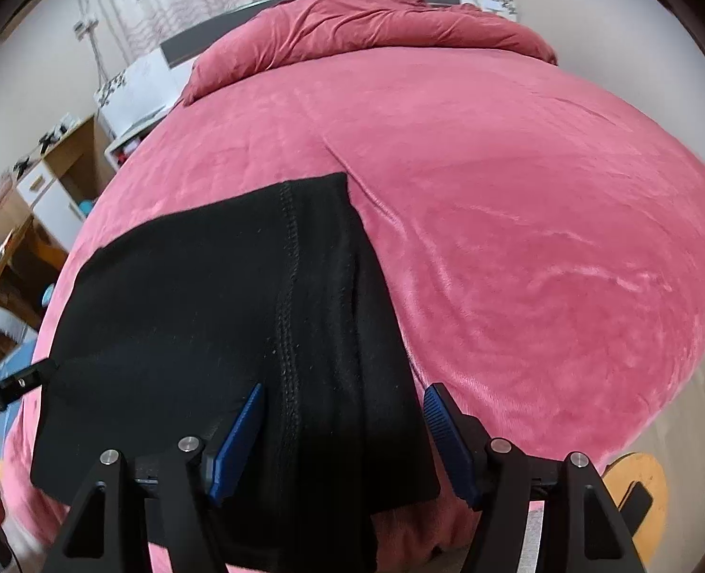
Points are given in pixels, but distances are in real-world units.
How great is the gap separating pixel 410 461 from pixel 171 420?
0.124m

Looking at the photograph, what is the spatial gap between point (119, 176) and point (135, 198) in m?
0.310

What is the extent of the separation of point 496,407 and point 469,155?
0.247 metres

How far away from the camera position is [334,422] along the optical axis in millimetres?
114

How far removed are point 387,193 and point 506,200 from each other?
0.108 metres

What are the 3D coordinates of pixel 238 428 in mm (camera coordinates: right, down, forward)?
(-38, 47, 84)

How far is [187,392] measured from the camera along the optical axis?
0.129m

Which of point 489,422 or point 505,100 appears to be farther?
point 505,100

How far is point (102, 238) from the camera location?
33.3 cm

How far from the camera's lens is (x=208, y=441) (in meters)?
0.070

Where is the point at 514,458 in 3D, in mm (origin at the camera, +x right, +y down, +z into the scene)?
(46, 47, 62)

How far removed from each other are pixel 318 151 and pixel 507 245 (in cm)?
22.4

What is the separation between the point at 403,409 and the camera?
11.9 centimetres

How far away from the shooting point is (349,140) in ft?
1.023

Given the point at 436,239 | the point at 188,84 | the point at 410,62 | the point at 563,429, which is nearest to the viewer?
the point at 563,429

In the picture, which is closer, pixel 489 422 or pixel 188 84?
pixel 489 422

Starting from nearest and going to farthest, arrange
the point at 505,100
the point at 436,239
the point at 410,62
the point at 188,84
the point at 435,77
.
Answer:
1. the point at 436,239
2. the point at 505,100
3. the point at 435,77
4. the point at 410,62
5. the point at 188,84

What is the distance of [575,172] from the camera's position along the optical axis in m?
0.245

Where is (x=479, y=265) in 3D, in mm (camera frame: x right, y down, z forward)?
(90, -16, 193)

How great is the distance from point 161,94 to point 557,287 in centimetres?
208.8

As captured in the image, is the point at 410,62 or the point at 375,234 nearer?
the point at 375,234

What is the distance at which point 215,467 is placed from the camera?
6.0 centimetres

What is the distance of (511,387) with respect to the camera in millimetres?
142
